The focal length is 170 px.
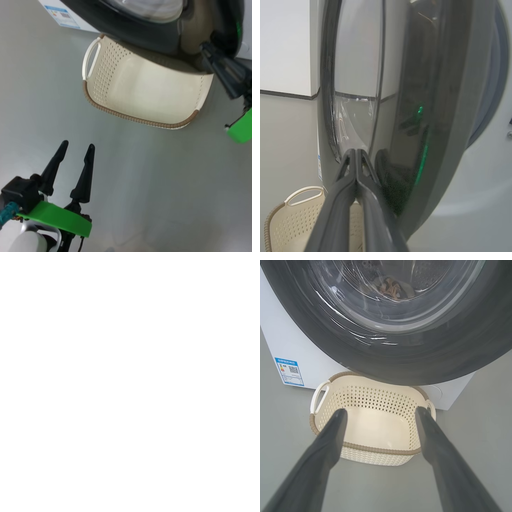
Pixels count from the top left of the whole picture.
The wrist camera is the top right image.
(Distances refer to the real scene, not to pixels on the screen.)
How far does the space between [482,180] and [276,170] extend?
0.676 m

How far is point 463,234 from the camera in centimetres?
22.9

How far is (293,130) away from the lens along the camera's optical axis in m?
0.907

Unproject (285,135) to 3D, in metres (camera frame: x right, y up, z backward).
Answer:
(-0.541, -0.053, -0.849)

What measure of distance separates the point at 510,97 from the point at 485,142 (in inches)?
2.01

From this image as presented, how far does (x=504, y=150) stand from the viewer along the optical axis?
0.198 meters

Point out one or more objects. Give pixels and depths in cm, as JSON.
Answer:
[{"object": "white washing machine", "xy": [511, 175], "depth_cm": 19.5}]

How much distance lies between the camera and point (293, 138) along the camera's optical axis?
83.9 centimetres

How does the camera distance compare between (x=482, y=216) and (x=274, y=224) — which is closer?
(x=482, y=216)

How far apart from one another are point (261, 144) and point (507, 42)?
0.922 m

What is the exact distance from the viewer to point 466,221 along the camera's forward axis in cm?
22.5

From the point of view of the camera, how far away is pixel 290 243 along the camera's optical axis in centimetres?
40.1

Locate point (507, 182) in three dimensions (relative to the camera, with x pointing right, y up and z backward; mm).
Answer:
(122, -58, -198)

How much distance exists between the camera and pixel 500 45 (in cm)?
18.4

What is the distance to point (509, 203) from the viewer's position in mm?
191

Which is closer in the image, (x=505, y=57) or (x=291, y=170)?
(x=505, y=57)

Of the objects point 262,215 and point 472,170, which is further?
point 262,215

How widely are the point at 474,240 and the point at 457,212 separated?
0.034m
